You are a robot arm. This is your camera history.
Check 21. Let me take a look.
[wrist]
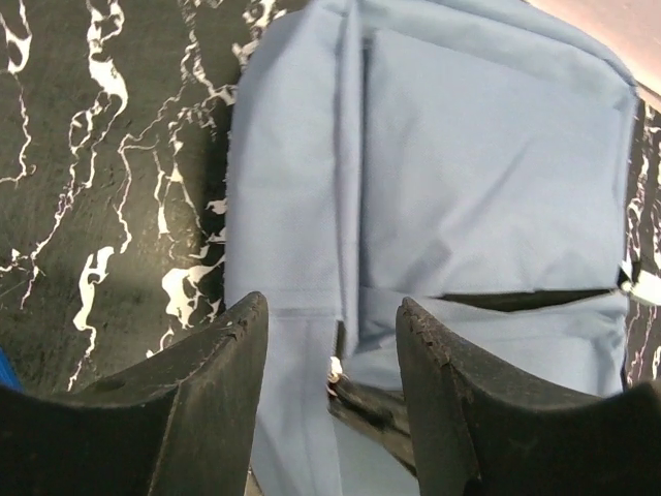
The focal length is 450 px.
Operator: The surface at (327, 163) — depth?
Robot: 24 cm
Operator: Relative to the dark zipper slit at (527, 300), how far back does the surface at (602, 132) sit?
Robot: 4 cm
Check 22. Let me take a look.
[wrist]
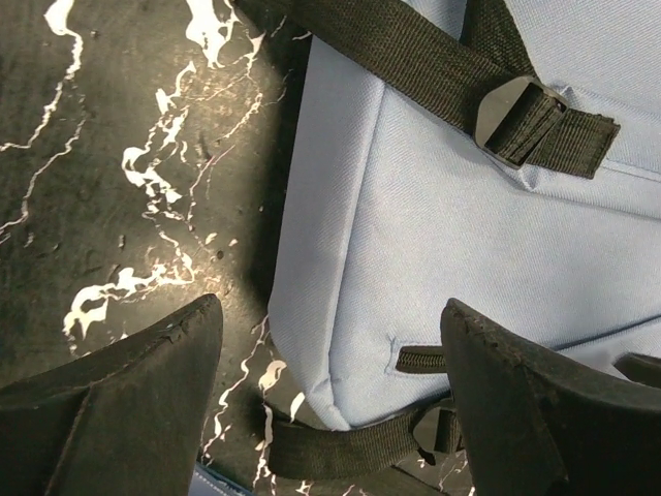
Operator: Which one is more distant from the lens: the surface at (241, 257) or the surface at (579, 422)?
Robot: the surface at (241, 257)
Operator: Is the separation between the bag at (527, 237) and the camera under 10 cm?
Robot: no
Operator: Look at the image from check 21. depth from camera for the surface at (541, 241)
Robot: 28 cm
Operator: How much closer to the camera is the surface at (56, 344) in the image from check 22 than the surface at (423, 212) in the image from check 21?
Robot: 4 cm
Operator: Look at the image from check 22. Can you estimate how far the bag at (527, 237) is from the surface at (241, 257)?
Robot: 14 cm
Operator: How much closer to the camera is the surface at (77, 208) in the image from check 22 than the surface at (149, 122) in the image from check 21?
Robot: 9 cm
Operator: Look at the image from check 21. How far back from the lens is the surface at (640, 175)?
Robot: 52 cm
